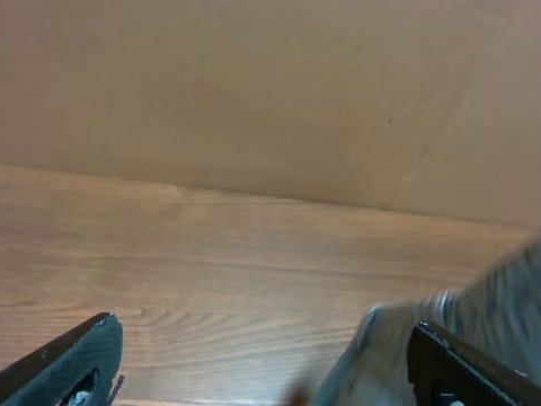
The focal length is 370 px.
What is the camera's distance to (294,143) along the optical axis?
64.9 centimetres

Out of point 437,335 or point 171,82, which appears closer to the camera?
point 437,335

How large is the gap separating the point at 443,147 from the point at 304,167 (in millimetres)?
257

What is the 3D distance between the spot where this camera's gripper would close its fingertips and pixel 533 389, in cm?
5.7

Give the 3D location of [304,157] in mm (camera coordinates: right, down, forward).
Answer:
(63, -84, 674)

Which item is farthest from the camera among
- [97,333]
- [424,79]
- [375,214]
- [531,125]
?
[375,214]

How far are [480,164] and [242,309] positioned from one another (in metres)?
0.532

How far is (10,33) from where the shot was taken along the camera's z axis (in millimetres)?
480

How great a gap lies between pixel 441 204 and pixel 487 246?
0.135 metres

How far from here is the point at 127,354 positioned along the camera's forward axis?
49.6 cm

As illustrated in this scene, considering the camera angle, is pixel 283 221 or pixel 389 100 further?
pixel 283 221

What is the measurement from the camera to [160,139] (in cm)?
62.6

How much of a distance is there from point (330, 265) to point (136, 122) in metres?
0.416

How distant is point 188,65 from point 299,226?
35.1 cm

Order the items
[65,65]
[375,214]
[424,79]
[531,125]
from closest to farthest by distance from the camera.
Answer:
[65,65] → [424,79] → [531,125] → [375,214]

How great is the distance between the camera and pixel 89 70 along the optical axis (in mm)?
525

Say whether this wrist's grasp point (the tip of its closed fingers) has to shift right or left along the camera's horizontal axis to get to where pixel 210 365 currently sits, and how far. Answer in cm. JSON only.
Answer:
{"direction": "left", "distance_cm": 8.3}

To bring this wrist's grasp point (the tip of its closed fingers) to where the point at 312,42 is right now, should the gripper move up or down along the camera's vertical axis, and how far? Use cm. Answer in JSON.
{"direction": "up", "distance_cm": 25.8}

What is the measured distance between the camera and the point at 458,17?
1.633 feet

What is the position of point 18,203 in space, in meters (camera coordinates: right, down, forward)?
(-0.422, 0.001, 0.606)

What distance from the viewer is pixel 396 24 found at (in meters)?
0.499

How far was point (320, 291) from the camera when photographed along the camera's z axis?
2.063ft

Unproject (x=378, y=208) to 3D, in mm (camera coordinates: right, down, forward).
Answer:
(233, 11, 793)

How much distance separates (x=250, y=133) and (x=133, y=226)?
25.7 cm

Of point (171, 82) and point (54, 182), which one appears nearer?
point (171, 82)

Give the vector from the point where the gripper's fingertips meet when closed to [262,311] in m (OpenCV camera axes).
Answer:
(-0.012, 0.139, 0.485)

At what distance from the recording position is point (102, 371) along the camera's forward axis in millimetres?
84
